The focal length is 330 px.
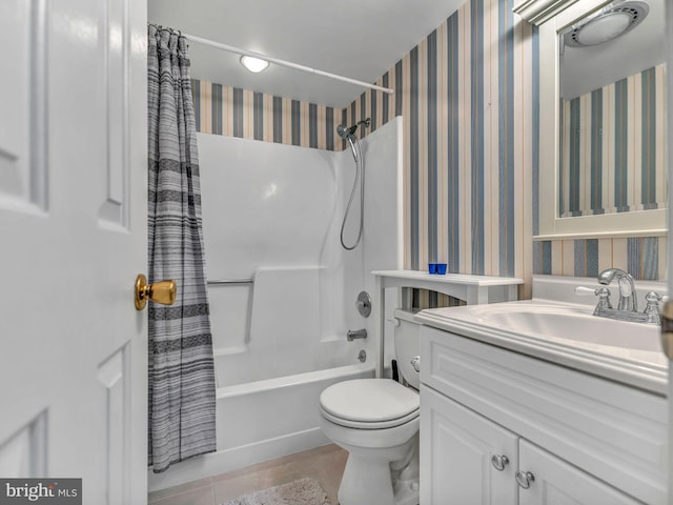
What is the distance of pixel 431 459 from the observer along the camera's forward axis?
0.90 m

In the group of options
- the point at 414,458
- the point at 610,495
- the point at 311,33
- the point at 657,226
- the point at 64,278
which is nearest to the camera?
the point at 64,278

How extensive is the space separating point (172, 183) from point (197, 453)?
1163 mm

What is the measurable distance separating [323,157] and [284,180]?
0.37 m

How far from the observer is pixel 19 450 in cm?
25

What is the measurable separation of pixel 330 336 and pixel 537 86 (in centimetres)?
194

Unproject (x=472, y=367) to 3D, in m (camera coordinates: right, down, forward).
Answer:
(0.32, 0.27, 0.77)

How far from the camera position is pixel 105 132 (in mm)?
445

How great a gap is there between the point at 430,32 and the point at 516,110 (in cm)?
76

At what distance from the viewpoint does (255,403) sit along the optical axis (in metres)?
1.57

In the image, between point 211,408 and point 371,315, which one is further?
point 371,315

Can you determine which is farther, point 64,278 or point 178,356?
point 178,356

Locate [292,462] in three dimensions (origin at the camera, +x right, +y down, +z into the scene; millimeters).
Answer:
(-209, 1006, 1582)

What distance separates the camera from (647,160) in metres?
0.93

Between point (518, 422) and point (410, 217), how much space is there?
4.28 ft

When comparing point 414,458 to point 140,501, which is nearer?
point 140,501

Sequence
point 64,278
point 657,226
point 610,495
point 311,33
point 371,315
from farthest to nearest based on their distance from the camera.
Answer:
point 371,315
point 311,33
point 657,226
point 610,495
point 64,278

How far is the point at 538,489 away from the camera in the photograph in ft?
2.08

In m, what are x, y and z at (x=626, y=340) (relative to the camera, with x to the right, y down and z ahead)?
(0.71, 0.21, 0.80)

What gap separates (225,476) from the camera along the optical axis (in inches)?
59.1

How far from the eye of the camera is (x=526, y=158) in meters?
1.23

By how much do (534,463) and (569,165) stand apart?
94cm

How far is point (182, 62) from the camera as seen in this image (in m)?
1.47
